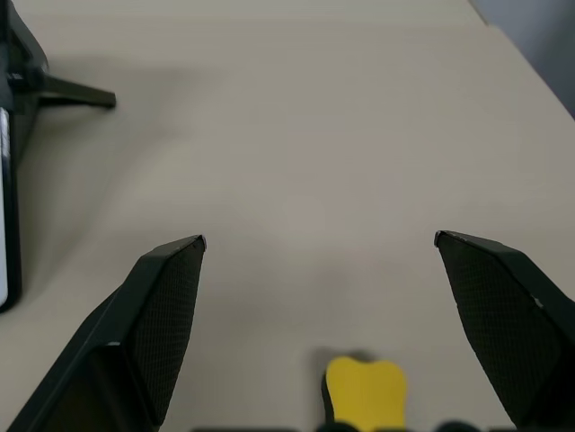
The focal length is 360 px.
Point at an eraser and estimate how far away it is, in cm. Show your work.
Location: (366, 396)
Edge pixels: (328, 394), (406, 394)
Span in the image = 406 − 328 = 78 px
Actual span ≈ 3.5 cm
Distance from the camera = focal length × actual span / span in the image = 360 × 3.5 / 78 = 16.2 cm
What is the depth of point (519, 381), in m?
0.068
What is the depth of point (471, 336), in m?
0.087
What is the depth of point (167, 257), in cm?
7.7
